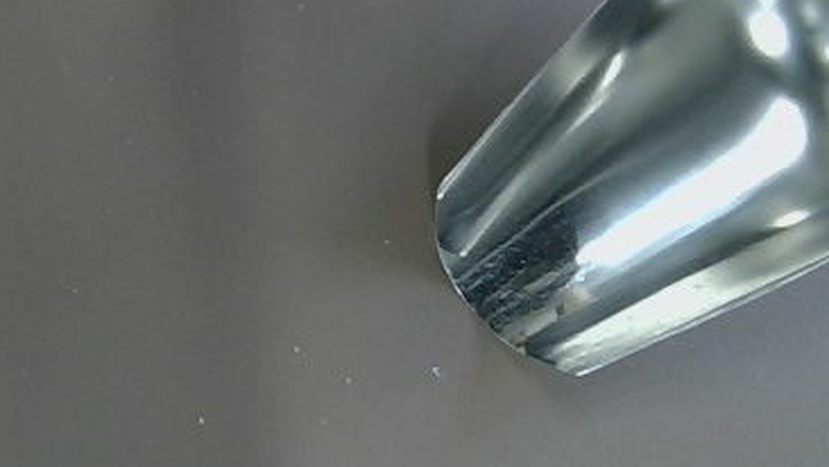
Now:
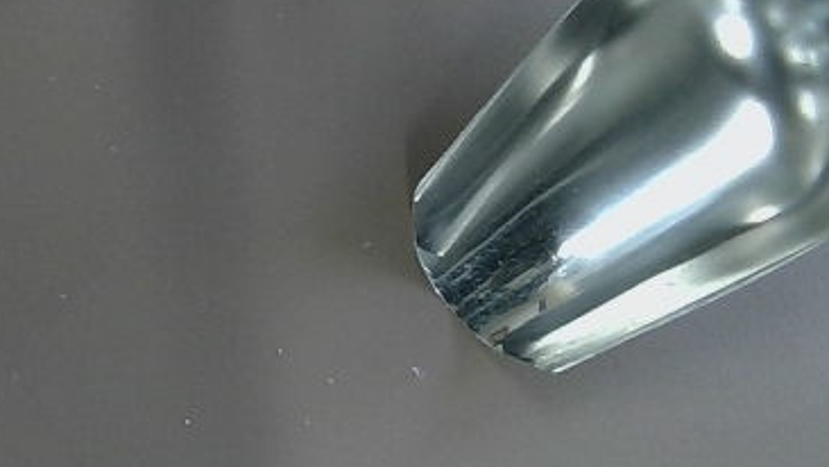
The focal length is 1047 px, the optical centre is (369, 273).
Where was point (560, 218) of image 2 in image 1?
[584, 219]
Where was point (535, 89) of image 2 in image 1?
[562, 87]
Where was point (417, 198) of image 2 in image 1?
[440, 196]
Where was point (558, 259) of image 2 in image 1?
[578, 263]
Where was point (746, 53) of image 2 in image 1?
[779, 51]
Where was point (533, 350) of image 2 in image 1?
[556, 352]
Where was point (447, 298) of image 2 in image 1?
[468, 298]
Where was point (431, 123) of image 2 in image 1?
[454, 119]
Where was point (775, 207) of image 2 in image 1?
[808, 210]
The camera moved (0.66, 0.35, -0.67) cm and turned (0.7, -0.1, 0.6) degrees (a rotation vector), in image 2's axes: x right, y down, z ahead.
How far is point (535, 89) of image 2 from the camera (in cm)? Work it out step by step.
In image 1: (562, 87)
Lens distortion: small
Corrected for the turn = (562, 87) rotated by (-0.7, 0.1, -0.6) degrees = (562, 98)
Disparity in x = 562 - 535 = 27 px
Pixels from centre = 562 - 369 = 193 px
Depth = (focal length · move right - pixels from centre · move ahead) / disparity = (1047 · 0.66 - 193 · (-0.67)) / 27 = (691.02 - (-129.31)) / 27 = 820.33 / 27 = 30.4 cm
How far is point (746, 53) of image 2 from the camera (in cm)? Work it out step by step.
In image 1: (779, 51)
Lens distortion: small
Corrected for the turn = (779, 51) rotated by (-0.7, 0.1, -0.6) degrees = (778, 60)
Disparity in x = 778 - 746 = 32 px
Pixels from centre = 778 - 369 = 409 px
Depth = (focal length · move right - pixels from centre · move ahead) / disparity = (1047 · 0.66 - 409 · (-0.67)) / 32 = (691.02 - (-274.03)) / 32 = 965.05 / 32 = 30.2 cm
